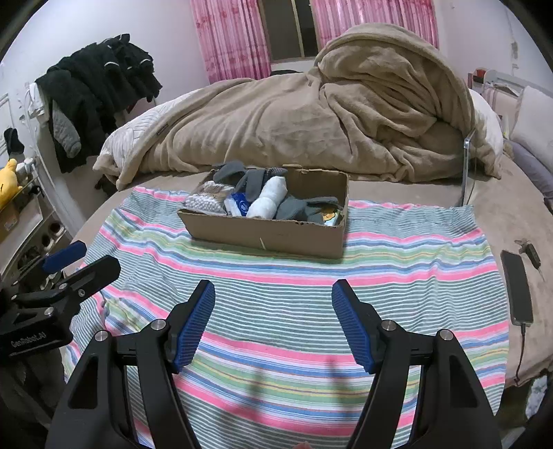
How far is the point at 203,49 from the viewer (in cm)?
210.3

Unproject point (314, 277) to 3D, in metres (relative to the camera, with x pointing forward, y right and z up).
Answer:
(0.261, 0.052, -0.065)

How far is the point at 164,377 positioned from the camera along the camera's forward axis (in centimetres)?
4.9

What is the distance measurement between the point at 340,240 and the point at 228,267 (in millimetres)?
161

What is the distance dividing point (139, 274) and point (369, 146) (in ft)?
1.710

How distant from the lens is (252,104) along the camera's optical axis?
0.538m

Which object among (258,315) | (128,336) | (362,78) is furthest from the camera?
(362,78)

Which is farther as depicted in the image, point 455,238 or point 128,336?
point 455,238

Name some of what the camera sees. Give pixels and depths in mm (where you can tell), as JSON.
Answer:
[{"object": "cardboard box", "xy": [266, 237], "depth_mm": 288}, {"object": "striped cloth", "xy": [397, 273], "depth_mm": 235}, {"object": "phone", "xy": [517, 292]}, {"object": "white rolled sock", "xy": [268, 199], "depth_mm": 292}]

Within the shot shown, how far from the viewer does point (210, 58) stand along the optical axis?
2.165 meters

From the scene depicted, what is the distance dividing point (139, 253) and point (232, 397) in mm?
320

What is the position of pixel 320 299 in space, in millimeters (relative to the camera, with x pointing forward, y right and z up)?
(236, 55, -86)

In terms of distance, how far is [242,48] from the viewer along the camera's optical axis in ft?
6.592

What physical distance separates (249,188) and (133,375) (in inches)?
11.69

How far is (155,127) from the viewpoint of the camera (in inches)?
22.16

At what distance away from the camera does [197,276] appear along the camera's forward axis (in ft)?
0.958

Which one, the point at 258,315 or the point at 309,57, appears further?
the point at 309,57

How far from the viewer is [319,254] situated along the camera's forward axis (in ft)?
0.921
